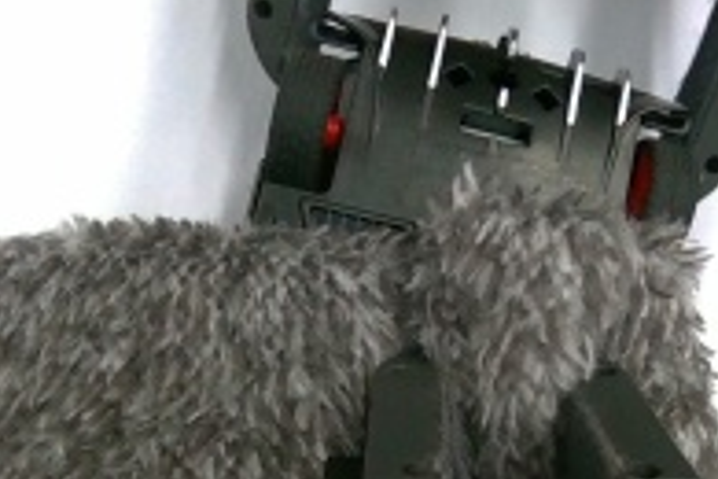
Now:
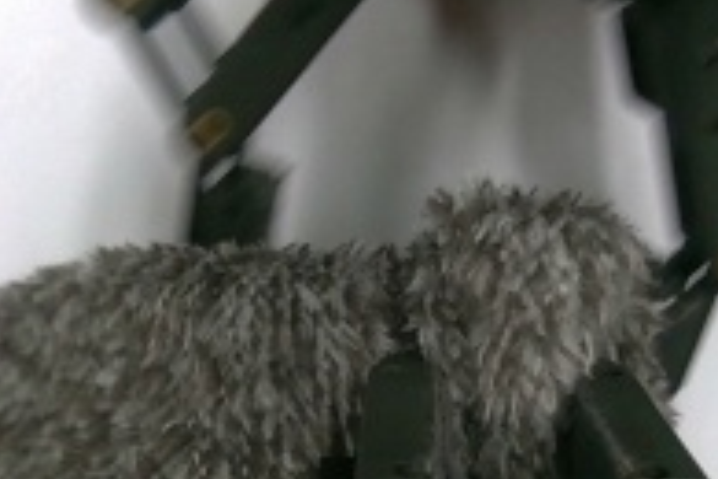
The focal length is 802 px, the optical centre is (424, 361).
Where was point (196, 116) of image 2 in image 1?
moved
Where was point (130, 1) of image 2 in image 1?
moved
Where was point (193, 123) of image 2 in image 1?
moved
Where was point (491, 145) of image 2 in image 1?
out of view
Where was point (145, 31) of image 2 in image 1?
out of view
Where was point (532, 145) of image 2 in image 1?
out of view
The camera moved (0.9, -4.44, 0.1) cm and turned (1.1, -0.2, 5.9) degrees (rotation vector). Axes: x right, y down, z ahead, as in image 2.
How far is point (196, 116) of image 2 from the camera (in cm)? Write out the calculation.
Match in image 1: it moved, so can't triangulate
Depth ≈ 12.5 cm
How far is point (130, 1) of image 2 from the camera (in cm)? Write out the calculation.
Match in image 1: it moved, so can't triangulate
Depth ≈ 11.8 cm
